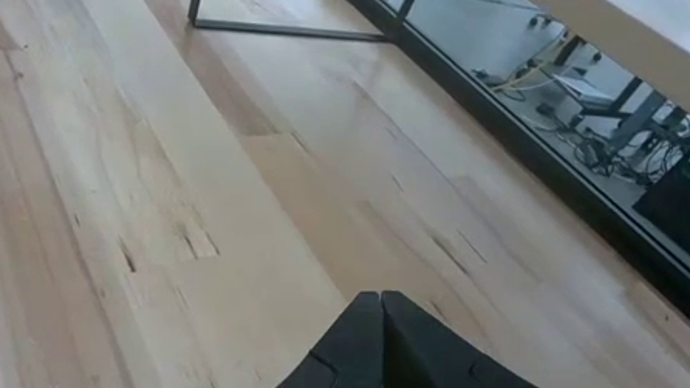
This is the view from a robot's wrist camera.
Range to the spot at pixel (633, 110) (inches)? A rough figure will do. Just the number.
117
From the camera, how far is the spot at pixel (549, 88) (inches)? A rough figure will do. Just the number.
124
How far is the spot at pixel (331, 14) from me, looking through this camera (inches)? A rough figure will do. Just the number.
19
